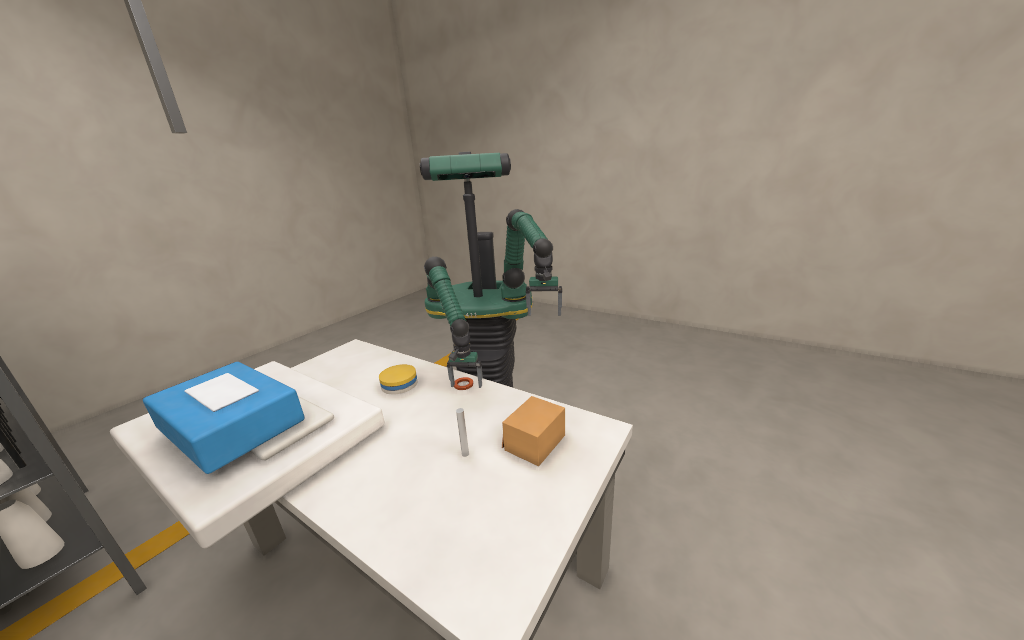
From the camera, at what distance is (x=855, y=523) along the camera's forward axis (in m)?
1.796

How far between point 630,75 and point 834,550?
150.51 inches

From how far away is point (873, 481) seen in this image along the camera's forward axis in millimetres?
2015

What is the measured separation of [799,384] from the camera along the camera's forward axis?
288.8 cm

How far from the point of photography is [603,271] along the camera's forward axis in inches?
169.82

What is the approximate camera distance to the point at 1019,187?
98.14 inches

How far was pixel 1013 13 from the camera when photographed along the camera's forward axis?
227.7 cm

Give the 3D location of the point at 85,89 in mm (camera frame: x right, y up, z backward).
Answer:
(-3118, 1685, -2706)

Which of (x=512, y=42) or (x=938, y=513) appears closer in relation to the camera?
(x=938, y=513)

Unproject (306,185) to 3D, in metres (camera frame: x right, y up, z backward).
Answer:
(-2.282, 1.494, -4.110)

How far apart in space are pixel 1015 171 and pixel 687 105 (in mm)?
2194

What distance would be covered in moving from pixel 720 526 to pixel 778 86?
10.809 feet

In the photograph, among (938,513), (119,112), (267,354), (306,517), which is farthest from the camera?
(267,354)

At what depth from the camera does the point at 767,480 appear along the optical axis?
206.1 centimetres

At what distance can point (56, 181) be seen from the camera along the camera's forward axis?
2.664 meters

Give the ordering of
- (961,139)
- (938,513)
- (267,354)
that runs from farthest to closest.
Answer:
1. (267,354)
2. (961,139)
3. (938,513)

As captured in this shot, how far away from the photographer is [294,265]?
4.143 m

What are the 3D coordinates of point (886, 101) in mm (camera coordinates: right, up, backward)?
(2713, 1583, -2681)

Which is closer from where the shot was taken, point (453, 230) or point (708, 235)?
point (708, 235)

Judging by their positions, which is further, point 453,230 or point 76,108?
point 453,230

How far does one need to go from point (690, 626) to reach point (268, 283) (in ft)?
14.542

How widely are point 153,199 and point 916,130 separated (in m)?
5.930

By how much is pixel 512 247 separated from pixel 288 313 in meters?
3.546
